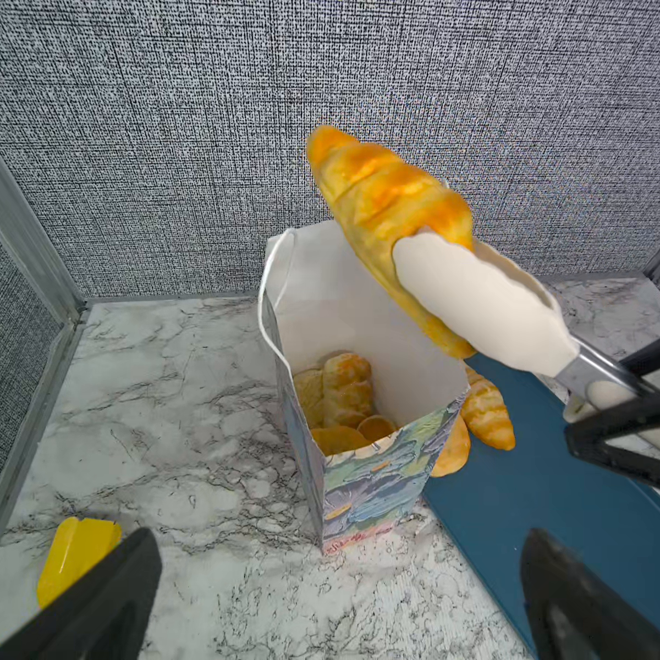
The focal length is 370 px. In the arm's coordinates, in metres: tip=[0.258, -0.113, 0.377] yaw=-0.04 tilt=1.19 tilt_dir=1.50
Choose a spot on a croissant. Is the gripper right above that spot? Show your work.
Croissant: pixel (384, 198)
Going straight down, the gripper lands at: (306, 652)
Gap right in the picture ~ 0.025 m
Gap up in the picture ~ 0.147 m
Picture right, in the arm's axes = (cos(yaw), sin(yaw)) = (cos(-0.04), sin(-0.04)) = (0.999, -0.040)
Picture up, in the arm's axes = (-sin(yaw), cos(yaw)) = (0.040, 0.999)
Move = gap right * picture right + gap up * picture up = 0.025 * (0.999, -0.040) + 0.147 * (0.040, 0.999) = (0.031, 0.146) m
New position = tip + move = (0.258, -0.113) + (0.031, 0.146) = (0.289, 0.033) m
Length of the move = sqrt(0.031**2 + 0.146**2) = 0.149 m
Lined up (within 0.02 m)? 0.149 >= 0.02, so no
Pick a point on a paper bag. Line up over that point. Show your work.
Paper bag: pixel (325, 310)
Going straight down, the gripper lands at: (306, 652)
Gap right in the picture ~ 0.009 m
Gap up in the picture ~ 0.298 m
Picture right, in the arm's axes = (cos(yaw), sin(yaw)) = (cos(-0.04), sin(-0.04)) = (0.999, -0.040)
Picture up, in the arm's axes = (-sin(yaw), cos(yaw)) = (0.040, 0.999)
Move = gap right * picture right + gap up * picture up = 0.009 * (0.999, -0.040) + 0.298 * (0.040, 0.999) = (0.021, 0.297) m
New position = tip + move = (0.258, -0.113) + (0.021, 0.297) = (0.279, 0.184) m
Length of the move = sqrt(0.021**2 + 0.297**2) = 0.298 m
Lined up before moving (within 0.02 m)? 0.298 >= 0.02, so no
